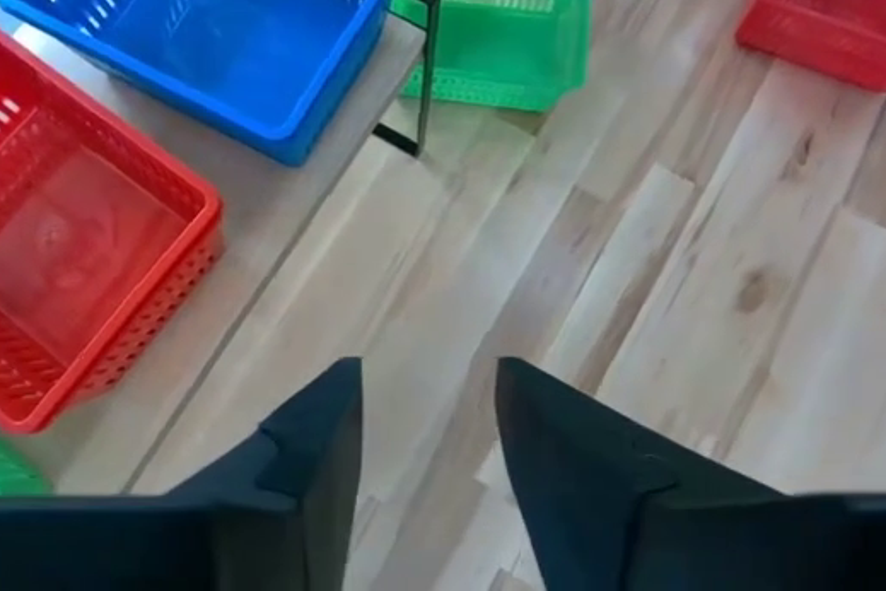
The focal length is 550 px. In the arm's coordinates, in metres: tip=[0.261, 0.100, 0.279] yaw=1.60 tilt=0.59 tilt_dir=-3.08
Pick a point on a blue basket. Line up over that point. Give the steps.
Blue basket: at (244, 46)
Going straight down, the gripper lands at: (415, 415)
Error right in the image: about -0.087 m
Error up in the image: about 0.180 m
Image right, in the arm's axes = (cos(yaw), sin(yaw)) = (cos(1.60), sin(1.60)) = (-0.029, 1.000)
Image up, in the arm's axes = (-sin(yaw), cos(yaw)) = (-1.000, -0.029)
Move = error right * image right + error up * image up = -0.087 * (-0.029, 1.000) + 0.180 * (-1.000, -0.029) = (-0.177, -0.092) m
Goal = tip + move = (0.261, 0.100) + (-0.177, -0.092) = (0.084, 0.008) m
Length of the move = sqrt((-0.177)^2 + (-0.092)^2) = 0.199 m
Lined up before moving (within 0.02 m)? 0.199 >= 0.02, so no
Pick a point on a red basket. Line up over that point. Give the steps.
Red basket: at (29, 226)
Going straight down, the gripper lands at: (415, 415)
Error right in the image: about -0.192 m
Error up in the image: about 0.088 m
Image right, in the arm's axes = (cos(yaw), sin(yaw)) = (cos(1.60), sin(1.60)) = (-0.029, 1.000)
Image up, in the arm's axes = (-sin(yaw), cos(yaw)) = (-1.000, -0.029)
Move = error right * image right + error up * image up = -0.192 * (-0.029, 1.000) + 0.088 * (-1.000, -0.029) = (-0.082, -0.195) m
Goal = tip + move = (0.261, 0.100) + (-0.082, -0.195) = (0.179, -0.095) m
Length of the move = sqrt((-0.082)^2 + (-0.195)^2) = 0.212 m
Lined up before moving (within 0.02 m)? 0.212 >= 0.02, so no
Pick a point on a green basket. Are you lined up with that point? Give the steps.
Green basket: at (514, 36)
Going straight down, the gripper lands at: (415, 415)
Error right in the image: about 0.084 m
Error up in the image: about 0.297 m
Image right, in the arm's axes = (cos(yaw), sin(yaw)) = (cos(1.60), sin(1.60)) = (-0.029, 1.000)
Image up, in the arm's axes = (-sin(yaw), cos(yaw)) = (-1.000, -0.029)
Move = error right * image right + error up * image up = 0.084 * (-0.029, 1.000) + 0.297 * (-1.000, -0.029) = (-0.299, 0.075) m
Goal = tip + move = (0.261, 0.100) + (-0.299, 0.075) = (-0.038, 0.175) m
Length of the move = sqrt((-0.299)^2 + 0.075^2) = 0.308 m
Lined up (within 0.02 m)? 0.308 >= 0.02, so no
